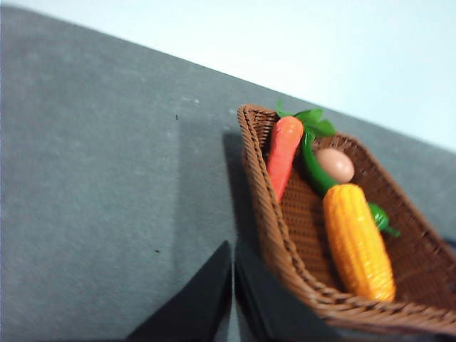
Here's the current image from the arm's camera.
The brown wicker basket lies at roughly 254 mm from the camera.
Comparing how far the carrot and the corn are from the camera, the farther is the carrot.
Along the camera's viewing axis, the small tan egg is 428 mm out.
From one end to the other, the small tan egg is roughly 57 mm.
